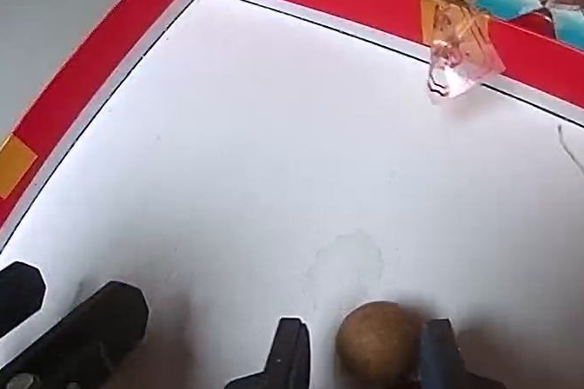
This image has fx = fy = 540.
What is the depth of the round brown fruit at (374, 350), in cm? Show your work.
Real size: about 2.0 cm
Endpoints: (372, 381), (380, 300)
Size in pixels = sqrt((380 - 372)^2 + (381 - 300)^2) = 81 px
Depth = focal length * real size / size in pixels = 540 * 2.0 / 81 = 13.3 cm
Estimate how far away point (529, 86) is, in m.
0.160
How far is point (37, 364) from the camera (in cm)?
10.3
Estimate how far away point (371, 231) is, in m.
0.160
